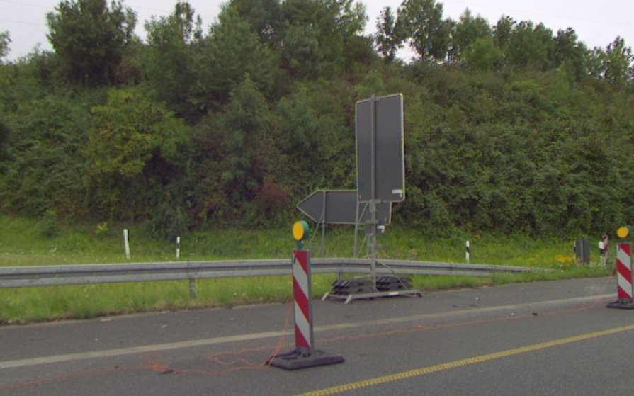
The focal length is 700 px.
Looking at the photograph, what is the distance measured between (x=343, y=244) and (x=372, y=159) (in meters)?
18.1

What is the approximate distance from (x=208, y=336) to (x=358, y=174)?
6.64m

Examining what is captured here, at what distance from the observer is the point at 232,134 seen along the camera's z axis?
34021 mm

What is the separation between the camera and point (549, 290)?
16.3 metres

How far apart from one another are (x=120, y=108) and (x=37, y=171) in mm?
5444

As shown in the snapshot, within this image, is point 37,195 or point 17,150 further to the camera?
point 17,150

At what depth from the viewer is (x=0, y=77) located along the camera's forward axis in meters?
43.6

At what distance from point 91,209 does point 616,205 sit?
27874 mm

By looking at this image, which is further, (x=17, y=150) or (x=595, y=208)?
(x=595, y=208)

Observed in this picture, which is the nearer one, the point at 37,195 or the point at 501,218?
the point at 37,195

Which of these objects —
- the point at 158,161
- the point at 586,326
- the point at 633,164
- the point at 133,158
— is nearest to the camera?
the point at 586,326

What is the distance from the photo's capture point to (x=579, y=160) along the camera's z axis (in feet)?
136

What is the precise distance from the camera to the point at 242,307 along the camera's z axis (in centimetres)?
1208

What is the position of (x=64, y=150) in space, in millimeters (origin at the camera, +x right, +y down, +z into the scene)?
(-13722, -2498, 36954)

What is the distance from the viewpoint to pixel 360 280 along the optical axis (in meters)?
13.8

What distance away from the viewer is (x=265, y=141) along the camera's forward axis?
36.2 metres

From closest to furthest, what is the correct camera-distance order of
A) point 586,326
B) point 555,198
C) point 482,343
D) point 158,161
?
point 482,343 < point 586,326 < point 158,161 < point 555,198

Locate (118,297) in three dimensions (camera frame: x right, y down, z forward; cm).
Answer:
(-340, 163, 1173)

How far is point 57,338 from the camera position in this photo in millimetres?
8356

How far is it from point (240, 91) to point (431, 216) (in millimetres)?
11904

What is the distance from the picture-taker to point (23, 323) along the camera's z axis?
960 centimetres

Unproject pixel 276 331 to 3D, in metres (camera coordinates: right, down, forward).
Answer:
(-0.55, 1.72, 9.36)

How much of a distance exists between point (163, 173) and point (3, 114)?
9.24 metres
